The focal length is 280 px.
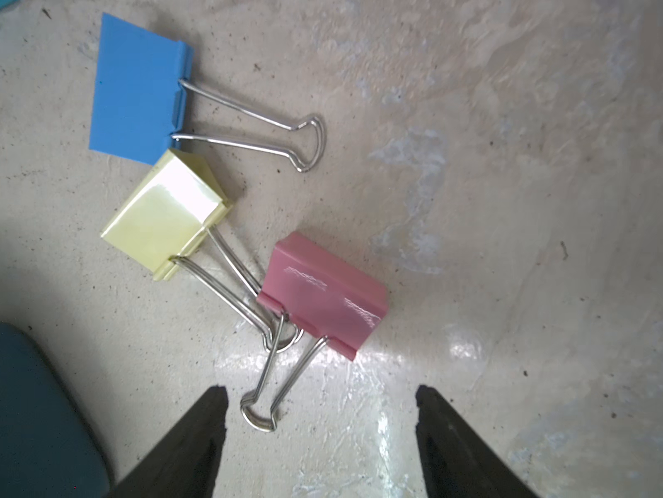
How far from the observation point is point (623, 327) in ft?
0.40

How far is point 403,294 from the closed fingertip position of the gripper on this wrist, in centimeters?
6.0

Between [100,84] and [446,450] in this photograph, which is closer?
[446,450]

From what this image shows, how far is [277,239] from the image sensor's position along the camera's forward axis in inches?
5.39

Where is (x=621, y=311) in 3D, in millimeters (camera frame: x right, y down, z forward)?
(122, 24, 123)

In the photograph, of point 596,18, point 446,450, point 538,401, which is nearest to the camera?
point 446,450

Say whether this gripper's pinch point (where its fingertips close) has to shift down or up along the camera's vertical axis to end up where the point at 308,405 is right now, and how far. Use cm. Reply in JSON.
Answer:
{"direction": "down", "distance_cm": 2.6}

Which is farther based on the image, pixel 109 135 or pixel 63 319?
pixel 63 319

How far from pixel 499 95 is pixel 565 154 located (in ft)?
0.12

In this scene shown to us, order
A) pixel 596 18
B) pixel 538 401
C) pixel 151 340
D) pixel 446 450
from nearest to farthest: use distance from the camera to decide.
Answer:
pixel 446 450, pixel 596 18, pixel 538 401, pixel 151 340

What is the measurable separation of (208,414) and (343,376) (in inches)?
2.98

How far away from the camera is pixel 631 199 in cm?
11.7

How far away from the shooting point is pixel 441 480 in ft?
0.27

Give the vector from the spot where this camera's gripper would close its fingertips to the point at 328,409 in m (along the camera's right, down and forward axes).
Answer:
(0.001, 0.027, 0.049)

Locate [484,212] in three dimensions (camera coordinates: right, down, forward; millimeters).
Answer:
(66, -15, 124)

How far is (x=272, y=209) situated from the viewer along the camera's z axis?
0.14 m

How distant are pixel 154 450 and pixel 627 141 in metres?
0.19

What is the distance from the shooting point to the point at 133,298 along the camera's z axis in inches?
5.88

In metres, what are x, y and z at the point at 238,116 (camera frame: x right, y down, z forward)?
(-0.045, -0.059, 0.131)

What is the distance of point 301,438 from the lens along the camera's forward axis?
0.15 m

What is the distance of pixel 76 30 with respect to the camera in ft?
0.44

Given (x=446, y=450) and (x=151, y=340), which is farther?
(x=151, y=340)

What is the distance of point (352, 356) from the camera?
12.3 cm

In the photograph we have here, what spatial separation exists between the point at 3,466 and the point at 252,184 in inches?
6.88

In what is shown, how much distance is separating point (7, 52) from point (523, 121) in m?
0.26

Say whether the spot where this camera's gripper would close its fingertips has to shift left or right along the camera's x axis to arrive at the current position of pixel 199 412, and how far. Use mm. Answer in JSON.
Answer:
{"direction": "left", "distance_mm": 35}

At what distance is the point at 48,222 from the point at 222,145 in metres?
0.11
